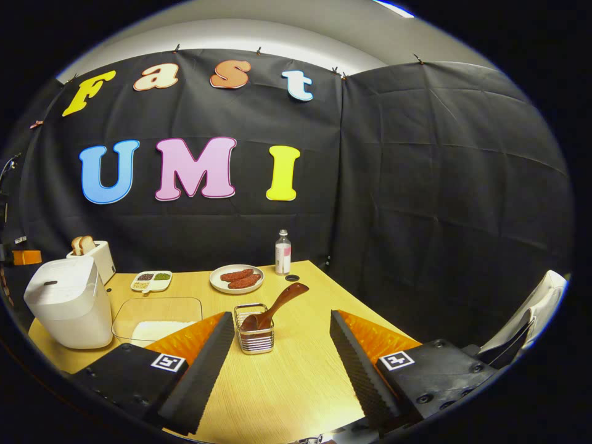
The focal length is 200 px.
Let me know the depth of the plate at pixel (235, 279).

Approximately 668 mm

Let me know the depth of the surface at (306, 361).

Approximately 311 mm

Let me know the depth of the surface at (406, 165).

Approximately 791 mm

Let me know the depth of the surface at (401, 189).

Approximately 823 mm

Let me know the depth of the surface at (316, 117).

Approximately 1027 mm

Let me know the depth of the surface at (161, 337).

Approximately 294 mm

